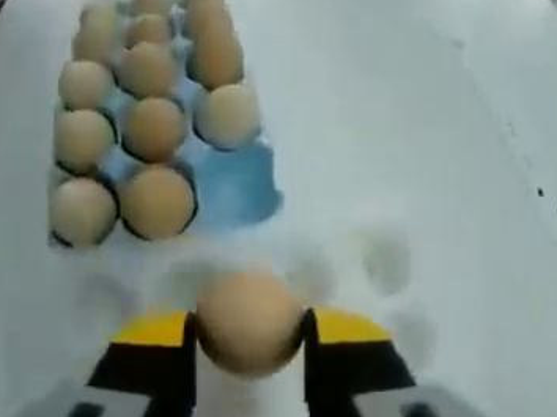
If I'm looking through this camera, how far away is pixel <79, 321> in centimeters? Leave out the unit. 16.4
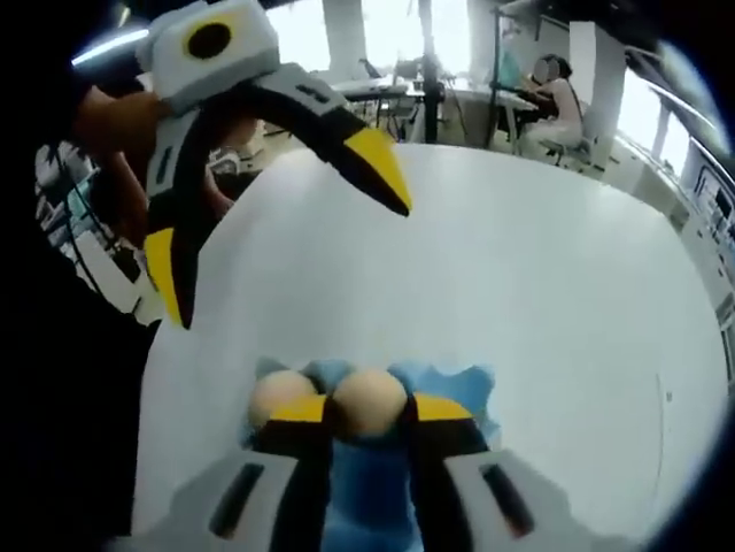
If I'm looking through this camera, how far away is pixel <419, 321> in centimeters? Leave out the unit. 17.9
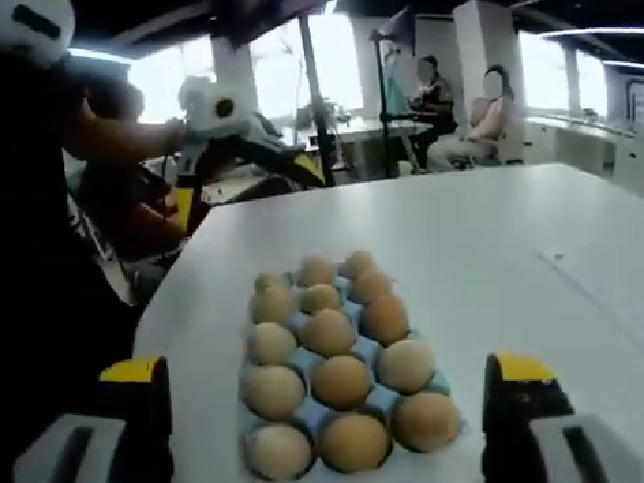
If I'm looking through this camera, how far away is pixel <212, 306> in centimeters? Leave out the unit. 33.5
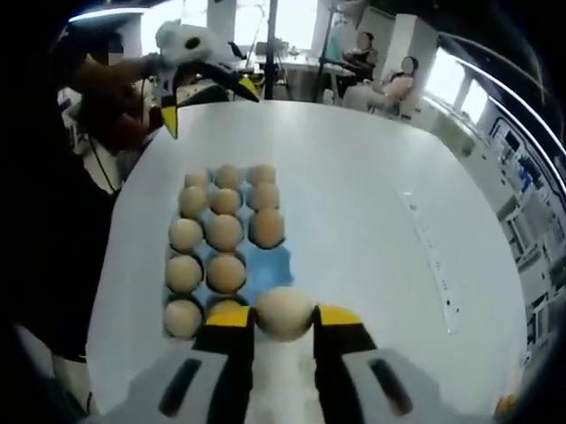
If I'm looking through this camera, how far away is pixel <392, 101> in centimeters? Leave out the unit. 156.9
